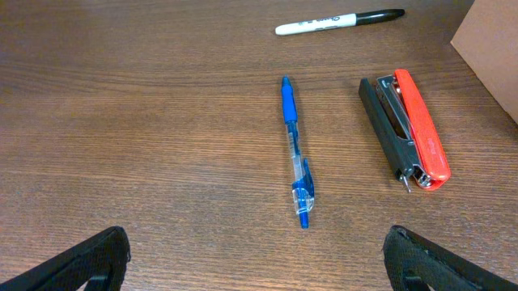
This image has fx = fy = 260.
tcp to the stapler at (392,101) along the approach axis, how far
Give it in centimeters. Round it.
Approximately 13 centimeters.

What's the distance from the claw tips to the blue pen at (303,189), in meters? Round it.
0.10 meters in a straight line.

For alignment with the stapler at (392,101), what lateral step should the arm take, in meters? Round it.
Approximately 0.11 meters right.

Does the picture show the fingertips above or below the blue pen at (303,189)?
In the picture, the fingertips are below the blue pen at (303,189).

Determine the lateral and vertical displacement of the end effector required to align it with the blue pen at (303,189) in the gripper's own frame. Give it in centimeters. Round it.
Go 3 centimeters right and 4 centimeters down.

